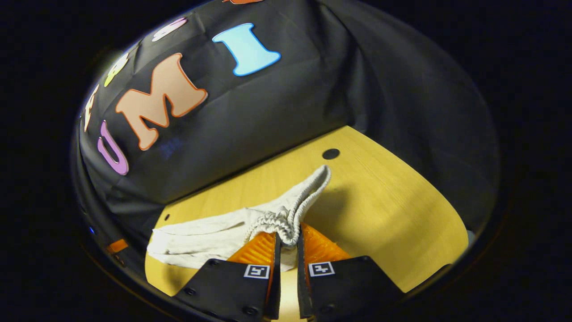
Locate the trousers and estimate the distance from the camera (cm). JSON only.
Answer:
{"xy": [201, 239], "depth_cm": 30.3}

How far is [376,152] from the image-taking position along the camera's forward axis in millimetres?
340

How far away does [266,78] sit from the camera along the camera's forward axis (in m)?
0.381

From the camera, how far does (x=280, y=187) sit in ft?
1.292

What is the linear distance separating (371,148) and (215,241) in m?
0.510

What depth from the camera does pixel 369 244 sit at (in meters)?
0.174

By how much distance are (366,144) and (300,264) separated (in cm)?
41.6

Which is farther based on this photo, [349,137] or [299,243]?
[349,137]

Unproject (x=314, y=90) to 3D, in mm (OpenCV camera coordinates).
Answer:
(97, -288, 425)

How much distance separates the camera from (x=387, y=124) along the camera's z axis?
1.750 ft

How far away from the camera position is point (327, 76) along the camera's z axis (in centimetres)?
40.6

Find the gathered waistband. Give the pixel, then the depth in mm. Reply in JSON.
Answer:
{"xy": [279, 221], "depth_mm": 124}

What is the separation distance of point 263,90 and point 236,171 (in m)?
0.360

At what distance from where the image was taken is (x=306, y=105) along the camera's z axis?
17.67 inches

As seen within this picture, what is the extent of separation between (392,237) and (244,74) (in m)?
0.597

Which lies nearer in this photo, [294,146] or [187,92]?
[187,92]

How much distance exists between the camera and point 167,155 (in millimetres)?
427

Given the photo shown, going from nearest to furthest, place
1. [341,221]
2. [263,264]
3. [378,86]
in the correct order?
1. [263,264]
2. [341,221]
3. [378,86]

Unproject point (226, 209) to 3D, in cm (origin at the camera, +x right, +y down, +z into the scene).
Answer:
(-18.3, 15.5, 40.3)
